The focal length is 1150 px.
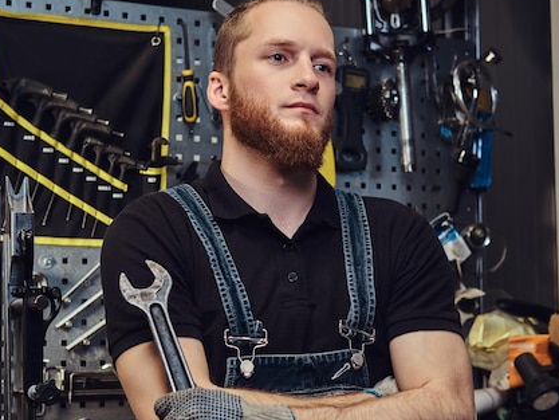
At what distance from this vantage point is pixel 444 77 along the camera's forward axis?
387 cm

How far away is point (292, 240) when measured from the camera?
213cm

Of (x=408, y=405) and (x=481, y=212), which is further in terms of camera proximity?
(x=481, y=212)

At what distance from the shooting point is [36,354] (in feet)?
8.38

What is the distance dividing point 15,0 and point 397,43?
121cm

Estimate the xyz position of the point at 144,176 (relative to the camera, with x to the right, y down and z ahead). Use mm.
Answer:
(-412, -102, 3485)

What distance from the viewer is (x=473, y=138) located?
3.78 m

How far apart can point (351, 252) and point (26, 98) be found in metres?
1.59

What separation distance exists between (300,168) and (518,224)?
2047mm

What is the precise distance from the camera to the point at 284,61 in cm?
225

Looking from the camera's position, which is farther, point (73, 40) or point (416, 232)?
point (73, 40)

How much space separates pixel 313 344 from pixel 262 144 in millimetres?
416

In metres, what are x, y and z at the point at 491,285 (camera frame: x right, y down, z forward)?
(0.76, 0.27, 4.11)

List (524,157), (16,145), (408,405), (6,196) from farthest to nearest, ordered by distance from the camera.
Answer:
(524,157) → (16,145) → (6,196) → (408,405)

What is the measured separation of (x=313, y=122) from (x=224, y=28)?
33cm

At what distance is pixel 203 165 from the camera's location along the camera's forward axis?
357 cm

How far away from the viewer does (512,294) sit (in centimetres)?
410

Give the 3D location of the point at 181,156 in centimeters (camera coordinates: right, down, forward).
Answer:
(-30, -17, 355)

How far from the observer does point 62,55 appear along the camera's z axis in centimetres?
345

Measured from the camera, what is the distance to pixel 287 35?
7.34 ft

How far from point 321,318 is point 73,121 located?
1.61 metres

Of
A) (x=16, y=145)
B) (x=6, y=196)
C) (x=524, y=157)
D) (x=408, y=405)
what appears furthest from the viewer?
(x=524, y=157)
